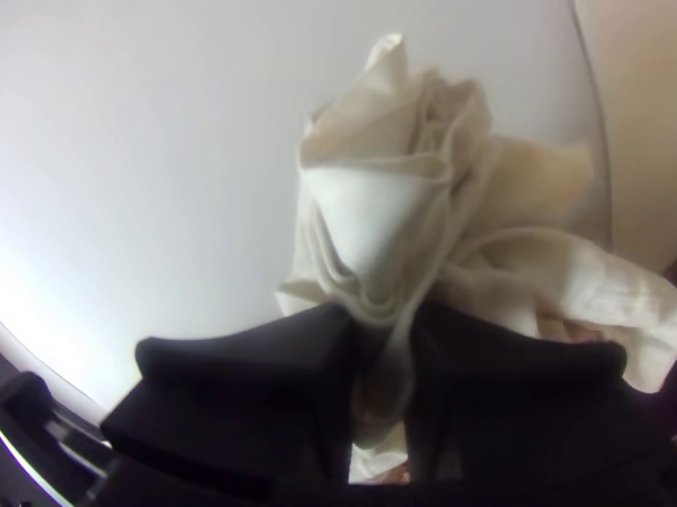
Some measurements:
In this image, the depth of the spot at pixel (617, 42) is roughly 302 millimetres.
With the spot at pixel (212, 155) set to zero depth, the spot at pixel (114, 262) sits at 103 millimetres.
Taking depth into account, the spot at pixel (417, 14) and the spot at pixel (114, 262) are 646 millimetres apart.
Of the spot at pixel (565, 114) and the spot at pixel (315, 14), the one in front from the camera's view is the spot at pixel (315, 14).
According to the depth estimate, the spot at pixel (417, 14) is 310 millimetres from the camera.
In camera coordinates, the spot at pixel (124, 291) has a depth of 557 millimetres.
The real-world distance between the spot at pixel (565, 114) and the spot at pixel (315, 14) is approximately 422 millimetres.
